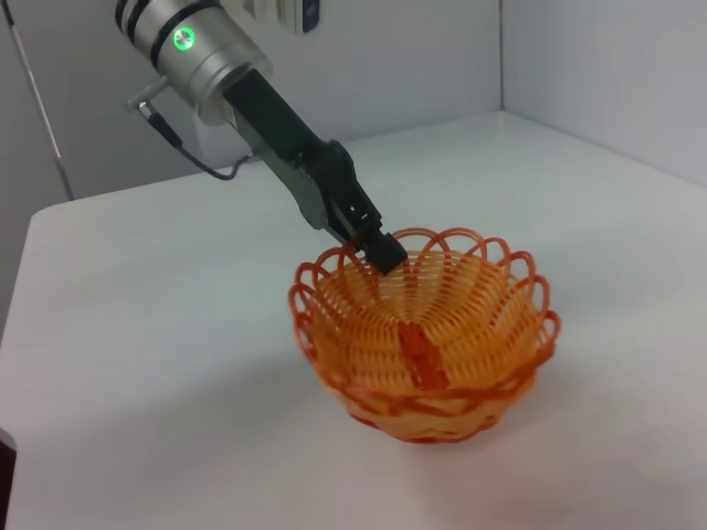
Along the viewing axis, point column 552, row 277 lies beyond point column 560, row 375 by 9.7 cm.
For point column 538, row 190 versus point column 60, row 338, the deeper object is point column 538, row 190.
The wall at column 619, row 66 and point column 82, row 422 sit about 55.3 cm from each other.
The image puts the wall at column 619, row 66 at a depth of 64.1 cm.
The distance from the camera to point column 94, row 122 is 101.7 cm.
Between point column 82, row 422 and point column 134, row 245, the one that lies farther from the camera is point column 134, row 245.
